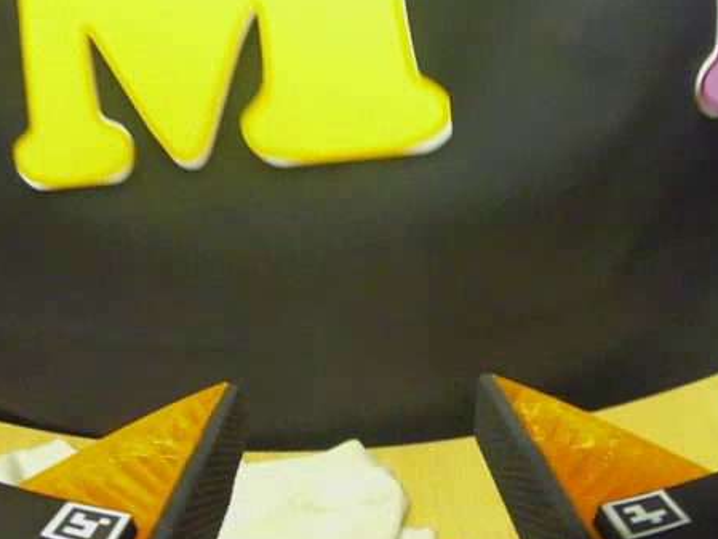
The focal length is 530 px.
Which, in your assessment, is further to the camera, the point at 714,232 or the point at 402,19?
the point at 714,232

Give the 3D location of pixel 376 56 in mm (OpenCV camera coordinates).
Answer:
(14, -178, 349)

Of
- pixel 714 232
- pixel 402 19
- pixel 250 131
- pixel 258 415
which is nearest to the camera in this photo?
pixel 402 19

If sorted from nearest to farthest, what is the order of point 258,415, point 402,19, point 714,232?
point 402,19 → point 714,232 → point 258,415

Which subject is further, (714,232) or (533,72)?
(714,232)

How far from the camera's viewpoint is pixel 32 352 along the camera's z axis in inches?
19.57

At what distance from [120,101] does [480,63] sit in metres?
0.293

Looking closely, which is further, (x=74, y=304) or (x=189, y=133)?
(x=74, y=304)

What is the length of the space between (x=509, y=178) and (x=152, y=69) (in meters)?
0.305

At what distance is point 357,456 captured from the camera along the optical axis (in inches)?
18.63

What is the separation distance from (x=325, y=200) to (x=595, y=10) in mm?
285

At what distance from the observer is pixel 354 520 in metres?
0.410

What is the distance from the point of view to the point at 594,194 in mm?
402

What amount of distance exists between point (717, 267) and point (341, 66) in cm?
43.8

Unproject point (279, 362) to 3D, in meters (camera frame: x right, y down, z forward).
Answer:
(-0.076, 0.104, 0.486)

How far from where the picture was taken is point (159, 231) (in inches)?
16.56

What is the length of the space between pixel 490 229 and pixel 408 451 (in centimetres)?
27.3

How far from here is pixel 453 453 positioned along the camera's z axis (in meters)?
0.489

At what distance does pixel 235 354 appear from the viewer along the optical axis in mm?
481

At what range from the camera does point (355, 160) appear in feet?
1.273

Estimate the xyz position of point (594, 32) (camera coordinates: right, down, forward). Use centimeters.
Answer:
(19.2, -20.5, 33.7)

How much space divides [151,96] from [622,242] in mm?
434

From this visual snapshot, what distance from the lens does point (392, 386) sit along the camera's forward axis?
1.645ft
